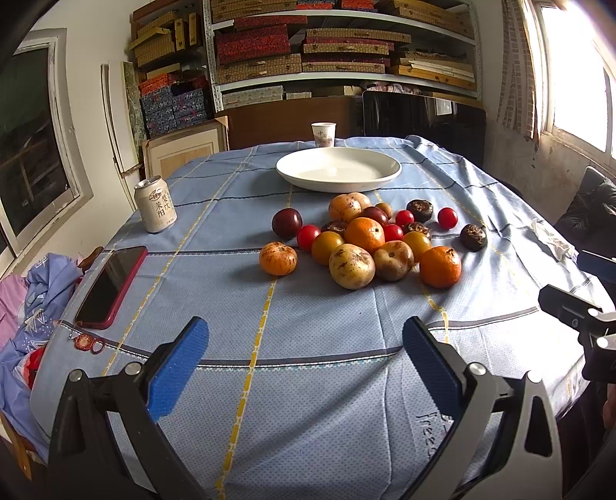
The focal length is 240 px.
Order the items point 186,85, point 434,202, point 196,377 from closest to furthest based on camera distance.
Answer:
point 196,377, point 434,202, point 186,85

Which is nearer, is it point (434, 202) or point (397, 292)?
point (397, 292)

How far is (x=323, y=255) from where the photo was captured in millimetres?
253

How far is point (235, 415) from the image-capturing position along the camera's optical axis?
0.416 feet

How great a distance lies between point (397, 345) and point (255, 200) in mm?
344

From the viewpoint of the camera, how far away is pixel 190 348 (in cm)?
8.8

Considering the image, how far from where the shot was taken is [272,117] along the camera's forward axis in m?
1.307

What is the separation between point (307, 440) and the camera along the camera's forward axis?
0.106 m

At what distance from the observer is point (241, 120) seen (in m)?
1.305

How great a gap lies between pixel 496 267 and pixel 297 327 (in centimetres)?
26.1

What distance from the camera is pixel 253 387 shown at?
0.146 meters

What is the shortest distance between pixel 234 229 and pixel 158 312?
0.564 ft

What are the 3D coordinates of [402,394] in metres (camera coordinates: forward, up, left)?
(0.123, -0.090, -0.063)

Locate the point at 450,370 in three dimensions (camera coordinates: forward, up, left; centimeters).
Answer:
(6.3, -4.0, -5.0)

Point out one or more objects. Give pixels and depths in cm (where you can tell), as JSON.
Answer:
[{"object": "drink can", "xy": [155, 210], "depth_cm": 34.0}, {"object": "red-cased phone", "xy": [112, 287], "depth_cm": 24.7}, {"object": "paper cup", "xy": [323, 134], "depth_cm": 62.6}, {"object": "empty white plate", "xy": [339, 177]}]

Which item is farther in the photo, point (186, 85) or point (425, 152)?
point (186, 85)

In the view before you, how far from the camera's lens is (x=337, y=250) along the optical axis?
0.225 m

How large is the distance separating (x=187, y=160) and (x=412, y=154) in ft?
4.430
